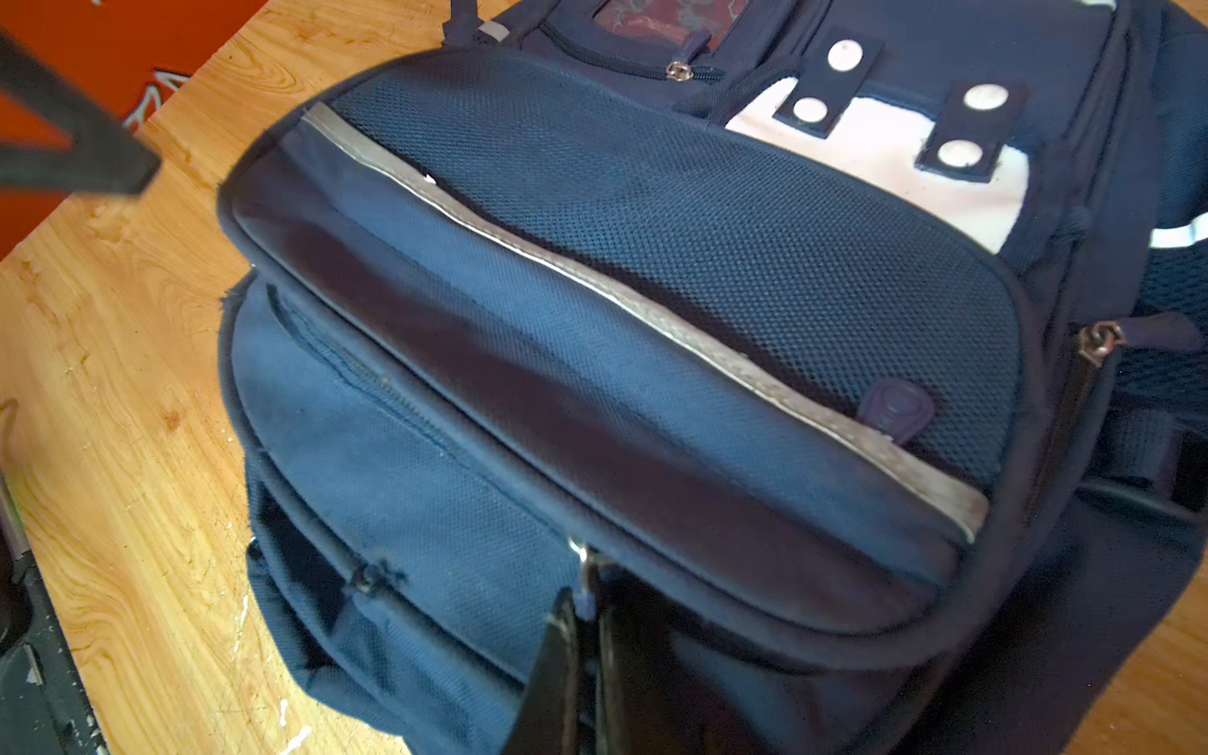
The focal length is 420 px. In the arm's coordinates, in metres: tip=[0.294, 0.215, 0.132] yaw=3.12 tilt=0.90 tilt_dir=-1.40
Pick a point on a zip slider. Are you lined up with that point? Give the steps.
Zip slider: at (681, 58)
Spot straight below the gripper: (644, 582)
Error right in the picture ≈ 0.040 m
Error up in the picture ≈ 0.223 m
Picture right, in the arm's axes = (cos(yaw), sin(yaw)) = (cos(3.12), sin(3.12)) = (-1.000, 0.022)
Picture up, in the arm's axes = (-sin(yaw), cos(yaw)) = (-0.022, -1.000)
Move = error right × picture right + error up × picture up = 0.040 × (-1.000, 0.022) + 0.223 × (-0.022, -1.000) = (-0.045, -0.222) m
Target = tip + move = (0.294, 0.215) + (-0.045, -0.222) = (0.249, -0.007) m
Distance to move = √((-0.045)² + (-0.222)²) = 0.227 m
Lined up (within 0.02 m)? 0.227 ≥ 0.02, so no
